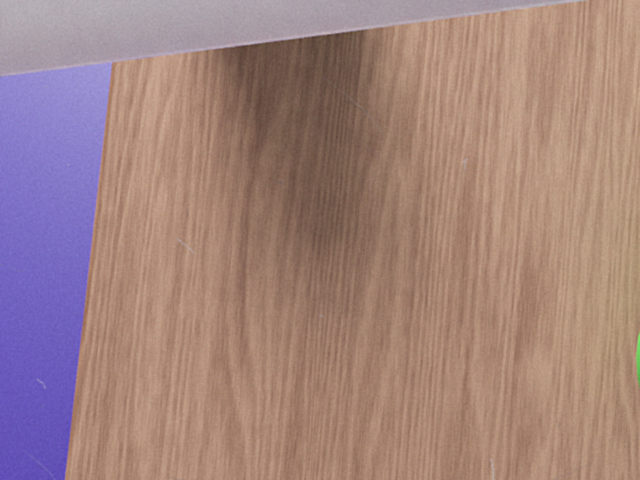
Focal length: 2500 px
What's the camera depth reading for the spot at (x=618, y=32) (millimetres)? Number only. 1109
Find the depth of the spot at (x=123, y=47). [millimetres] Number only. 449
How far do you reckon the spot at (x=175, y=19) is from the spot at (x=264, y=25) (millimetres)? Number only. 16
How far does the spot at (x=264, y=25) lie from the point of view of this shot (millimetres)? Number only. 446
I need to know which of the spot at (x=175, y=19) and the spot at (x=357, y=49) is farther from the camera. spot at (x=357, y=49)
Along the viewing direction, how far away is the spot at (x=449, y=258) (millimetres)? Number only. 1086
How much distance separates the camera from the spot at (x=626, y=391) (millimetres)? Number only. 1073
